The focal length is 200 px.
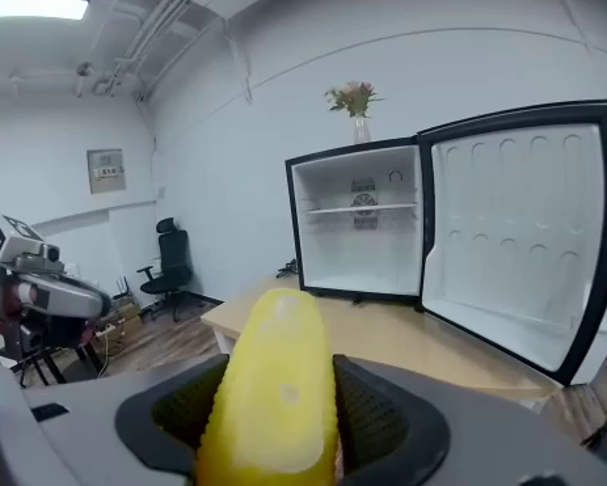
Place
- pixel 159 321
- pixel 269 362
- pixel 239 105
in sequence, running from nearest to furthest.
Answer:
pixel 269 362, pixel 239 105, pixel 159 321

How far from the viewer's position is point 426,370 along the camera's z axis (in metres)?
0.33

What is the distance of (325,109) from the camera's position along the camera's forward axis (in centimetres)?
122.2

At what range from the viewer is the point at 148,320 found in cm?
193.6

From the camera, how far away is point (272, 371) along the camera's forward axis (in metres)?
0.07

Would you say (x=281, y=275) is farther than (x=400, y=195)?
Yes

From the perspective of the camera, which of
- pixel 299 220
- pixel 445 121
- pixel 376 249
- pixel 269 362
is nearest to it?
pixel 269 362

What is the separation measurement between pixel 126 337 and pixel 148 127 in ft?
9.31

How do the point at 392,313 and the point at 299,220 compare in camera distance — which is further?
the point at 299,220

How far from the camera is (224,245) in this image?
1935 mm

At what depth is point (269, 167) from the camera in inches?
59.40

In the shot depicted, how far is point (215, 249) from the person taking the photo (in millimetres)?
2024

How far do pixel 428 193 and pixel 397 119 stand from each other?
90.5cm

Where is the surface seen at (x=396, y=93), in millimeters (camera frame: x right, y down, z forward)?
(570, -893, 1004)

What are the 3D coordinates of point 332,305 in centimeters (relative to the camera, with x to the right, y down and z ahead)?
(9.8, 20.6, 63.4)

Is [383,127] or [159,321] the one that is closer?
[383,127]

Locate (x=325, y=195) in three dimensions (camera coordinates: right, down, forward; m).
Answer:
(0.091, -0.190, 0.792)

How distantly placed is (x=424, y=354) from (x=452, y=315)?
109mm

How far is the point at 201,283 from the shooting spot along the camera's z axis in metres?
2.31

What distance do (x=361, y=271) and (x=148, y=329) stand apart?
2363mm

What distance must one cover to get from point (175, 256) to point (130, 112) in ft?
7.12

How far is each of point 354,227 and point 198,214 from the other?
1877 mm

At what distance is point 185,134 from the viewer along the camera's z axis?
1893mm
